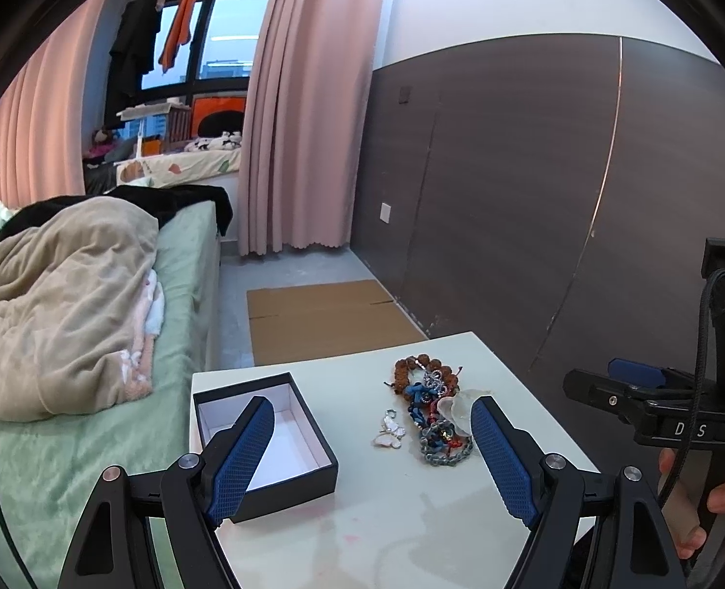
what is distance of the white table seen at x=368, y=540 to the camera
8 inches
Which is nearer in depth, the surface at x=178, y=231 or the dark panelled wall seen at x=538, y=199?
the dark panelled wall seen at x=538, y=199
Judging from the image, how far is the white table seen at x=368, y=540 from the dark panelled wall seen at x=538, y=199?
32 inches
